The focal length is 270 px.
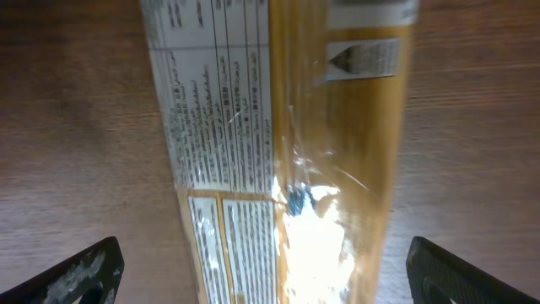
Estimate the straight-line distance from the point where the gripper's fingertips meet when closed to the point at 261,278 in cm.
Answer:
2.4

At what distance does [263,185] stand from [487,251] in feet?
0.432

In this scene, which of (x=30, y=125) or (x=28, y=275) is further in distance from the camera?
(x=28, y=275)

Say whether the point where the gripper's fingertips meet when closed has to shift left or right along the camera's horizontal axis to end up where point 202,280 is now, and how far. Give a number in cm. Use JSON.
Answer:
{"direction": "left", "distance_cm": 2.8}

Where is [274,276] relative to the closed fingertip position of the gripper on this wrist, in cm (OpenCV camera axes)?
(0.3, 1.6, 1.6)

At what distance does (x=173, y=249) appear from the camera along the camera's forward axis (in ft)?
0.463

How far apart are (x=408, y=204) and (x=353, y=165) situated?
57 millimetres

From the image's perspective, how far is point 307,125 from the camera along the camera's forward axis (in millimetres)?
87

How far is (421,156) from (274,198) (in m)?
0.072

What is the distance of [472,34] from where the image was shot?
4.04 inches

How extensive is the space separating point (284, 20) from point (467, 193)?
0.119 metres

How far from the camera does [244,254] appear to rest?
0.107 meters

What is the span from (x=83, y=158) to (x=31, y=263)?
0.075m

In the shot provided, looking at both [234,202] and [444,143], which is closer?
[234,202]

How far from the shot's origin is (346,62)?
0.080 meters

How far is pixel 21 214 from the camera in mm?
133

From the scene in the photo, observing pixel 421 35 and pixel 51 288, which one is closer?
pixel 51 288

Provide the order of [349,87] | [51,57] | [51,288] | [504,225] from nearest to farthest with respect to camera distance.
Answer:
[51,288]
[349,87]
[51,57]
[504,225]

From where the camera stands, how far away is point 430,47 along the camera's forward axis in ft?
0.342

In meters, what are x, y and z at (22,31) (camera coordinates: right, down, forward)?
(-0.092, -0.045, 0.102)

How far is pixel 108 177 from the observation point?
0.411ft

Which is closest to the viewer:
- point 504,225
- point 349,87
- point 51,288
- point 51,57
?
point 51,288

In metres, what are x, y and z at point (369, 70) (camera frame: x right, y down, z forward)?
(0.030, -0.024, 0.082)

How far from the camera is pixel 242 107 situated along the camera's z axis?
0.085m

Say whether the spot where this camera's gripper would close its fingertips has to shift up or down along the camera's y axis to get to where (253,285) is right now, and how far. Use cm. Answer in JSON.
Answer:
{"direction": "down", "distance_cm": 2.1}

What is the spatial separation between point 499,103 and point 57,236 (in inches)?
8.41

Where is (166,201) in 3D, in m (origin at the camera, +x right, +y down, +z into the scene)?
(-0.048, 0.024, 0.130)
